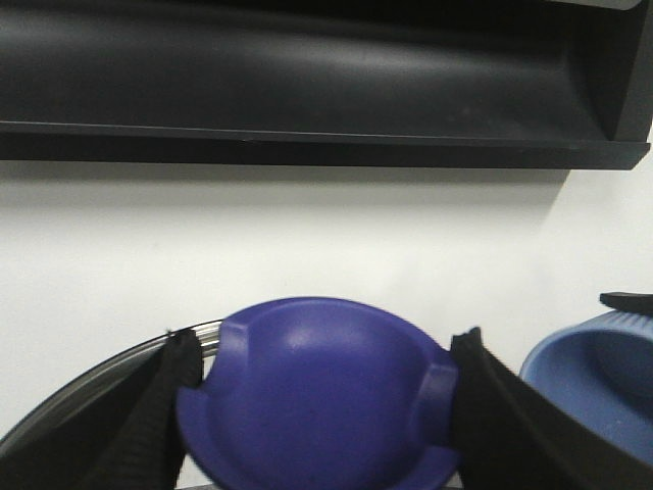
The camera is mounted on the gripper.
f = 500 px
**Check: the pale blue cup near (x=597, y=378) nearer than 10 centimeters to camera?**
Nope.

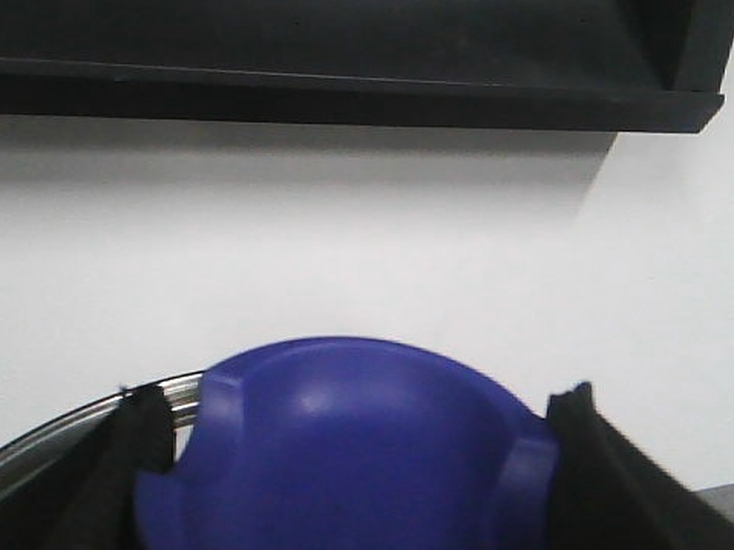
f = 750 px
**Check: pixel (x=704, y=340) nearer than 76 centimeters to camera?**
Yep.

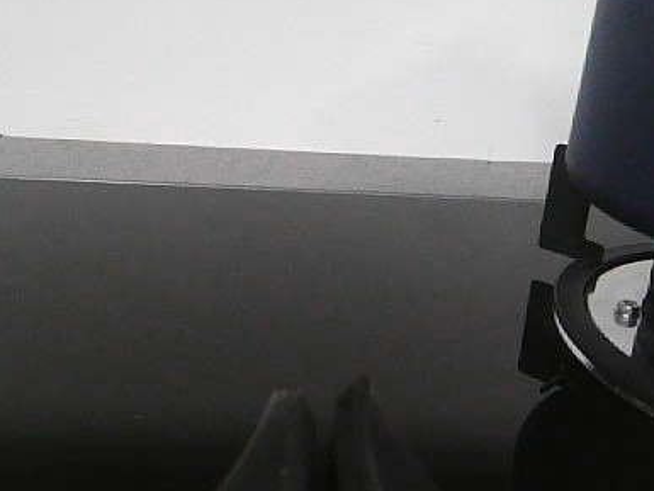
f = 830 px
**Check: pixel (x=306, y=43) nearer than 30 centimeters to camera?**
Nope.

